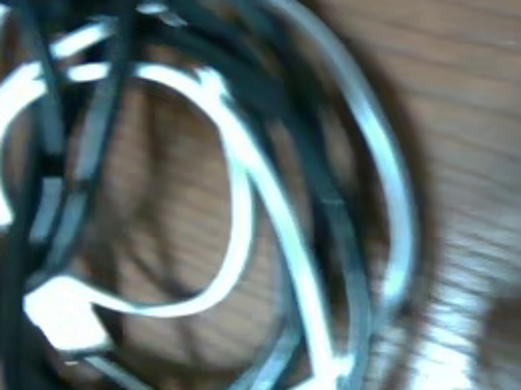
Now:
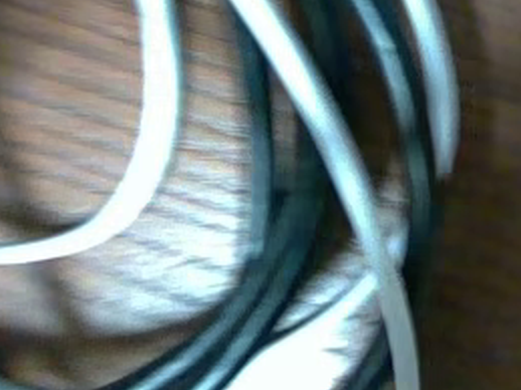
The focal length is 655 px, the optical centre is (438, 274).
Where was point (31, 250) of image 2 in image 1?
[171, 309]
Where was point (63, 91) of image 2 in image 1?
[196, 214]
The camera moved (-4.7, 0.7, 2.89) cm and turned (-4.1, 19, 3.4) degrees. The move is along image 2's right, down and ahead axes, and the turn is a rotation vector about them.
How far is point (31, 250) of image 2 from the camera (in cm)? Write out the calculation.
In image 1: (171, 309)
Lens distortion: small
Corrected for the turn = (171, 309) rotated by (4.1, -19, -3.4) degrees = (-132, 291)
Parallax in x = -132 - 31 = -163 px
Pixels from centre = -132 - 438 = -570 px
Depth = (focal length × move right - pixels from centre × move ahead) / parallax = (655 × (-4.7) - (-570) × 2.89) / (-163) = (-3078.5 - (-1647.3)) / (-163) = -1431.2 / (-163) = 8.8 cm
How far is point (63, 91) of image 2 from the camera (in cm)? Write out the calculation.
In image 1: (196, 214)
Lens distortion: small
Corrected for the turn = (196, 214) rotated by (4.1, -19, -3.4) degrees = (-108, 173)
Parallax in x = -108 - 63 = -171 px
Pixels from centre = -108 - 438 = -546 px
Depth = (focal length × move right - pixels from centre × move ahead) / parallax = (655 × (-4.7) - (-546) × 2.89) / (-171) = (-3078.5 - (-1577.94)) / (-171) = -1500.56 / (-171) = 8.8 cm
